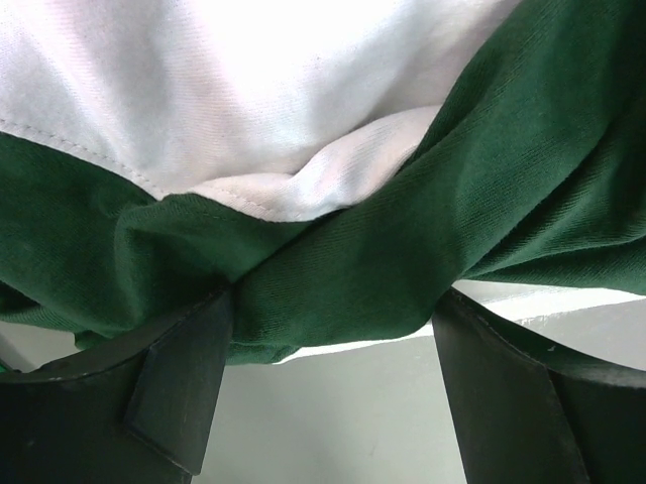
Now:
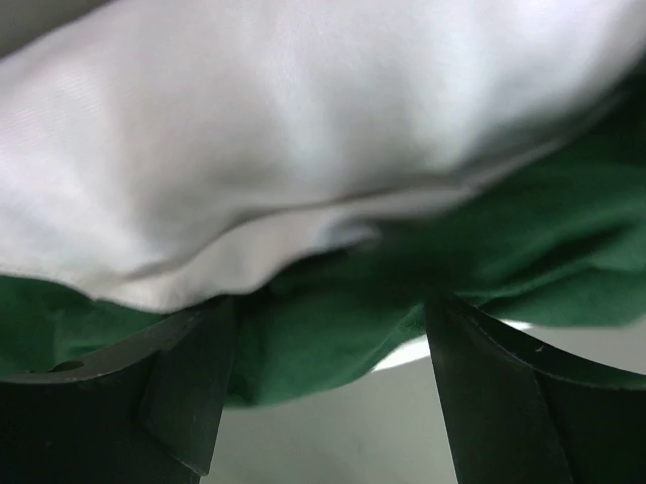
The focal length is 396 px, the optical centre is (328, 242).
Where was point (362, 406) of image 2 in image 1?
[391, 395]
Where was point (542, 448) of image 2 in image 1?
on the gripper
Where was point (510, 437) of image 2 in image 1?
on the gripper
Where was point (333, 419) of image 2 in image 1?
[355, 410]
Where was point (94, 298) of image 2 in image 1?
[177, 200]
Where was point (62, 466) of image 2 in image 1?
on the gripper
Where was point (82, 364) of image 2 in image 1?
on the gripper
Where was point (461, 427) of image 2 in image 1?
on the gripper
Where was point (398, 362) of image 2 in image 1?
hidden
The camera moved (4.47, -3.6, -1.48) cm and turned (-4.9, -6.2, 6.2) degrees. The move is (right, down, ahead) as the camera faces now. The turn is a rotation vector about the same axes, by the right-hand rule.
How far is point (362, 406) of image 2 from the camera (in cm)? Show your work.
Same point in image 1: (391, 395)
Lens distortion: small
Without the rotation = (391, 395) rotated by (4.9, 6.2, -6.2) degrees = (448, 351)
Parallax in x = 448 − 362 = 86 px
Pixels from centre = 448 − 328 = 120 px
Depth = (focal length × move right − pixels from centre × move ahead) ÷ parallax = (396 × 4.47 − 120 × (-1.48)) ÷ 86 = (1770.12 − (-177.6)) ÷ 86 = 1947.72 ÷ 86 = 22.6 cm
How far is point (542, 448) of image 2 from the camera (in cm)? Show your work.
Same point in image 1: it moves with the camera, so can't triangulate
Depth by eye ≈ 6.5 cm
